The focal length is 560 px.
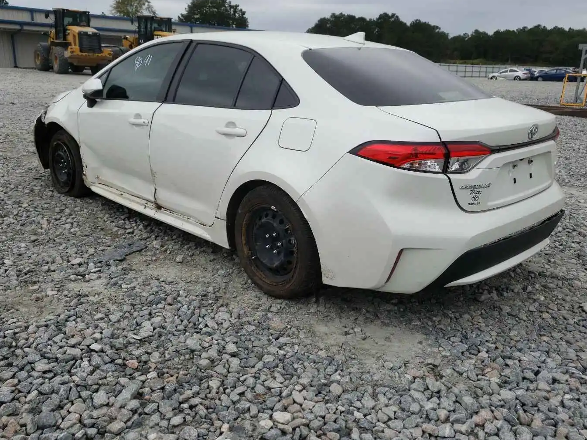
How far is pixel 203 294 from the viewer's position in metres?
3.63

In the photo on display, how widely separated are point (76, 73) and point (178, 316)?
26.8 metres

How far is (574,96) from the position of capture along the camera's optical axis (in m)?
17.5

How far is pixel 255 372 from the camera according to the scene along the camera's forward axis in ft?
9.19

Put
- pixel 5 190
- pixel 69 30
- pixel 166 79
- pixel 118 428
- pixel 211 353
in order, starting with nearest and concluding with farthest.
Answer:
1. pixel 118 428
2. pixel 211 353
3. pixel 166 79
4. pixel 5 190
5. pixel 69 30

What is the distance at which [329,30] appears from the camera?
52.5 m

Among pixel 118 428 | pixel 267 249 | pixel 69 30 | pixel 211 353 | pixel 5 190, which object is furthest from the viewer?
pixel 69 30

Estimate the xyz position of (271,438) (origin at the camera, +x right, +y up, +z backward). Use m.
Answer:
(-0.09, -0.93, -2.35)

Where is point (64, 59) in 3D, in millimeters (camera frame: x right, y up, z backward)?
(-10222, 7171, -25200)

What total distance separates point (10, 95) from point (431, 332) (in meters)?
15.2

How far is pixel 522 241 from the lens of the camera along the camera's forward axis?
10.4ft

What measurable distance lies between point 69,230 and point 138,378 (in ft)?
7.79

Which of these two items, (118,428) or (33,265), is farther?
(33,265)

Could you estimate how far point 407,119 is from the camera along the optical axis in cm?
290

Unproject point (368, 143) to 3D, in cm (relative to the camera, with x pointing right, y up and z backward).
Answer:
(39, 40, -286)

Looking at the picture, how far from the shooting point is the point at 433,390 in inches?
105

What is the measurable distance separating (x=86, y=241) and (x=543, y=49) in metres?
74.1

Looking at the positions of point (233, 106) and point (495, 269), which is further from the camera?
point (233, 106)

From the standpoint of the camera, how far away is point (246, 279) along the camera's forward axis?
12.6ft

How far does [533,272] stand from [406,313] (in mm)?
1262

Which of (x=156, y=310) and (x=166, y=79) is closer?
(x=156, y=310)

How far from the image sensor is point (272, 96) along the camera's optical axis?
3.42 metres

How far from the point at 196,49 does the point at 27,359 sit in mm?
2380
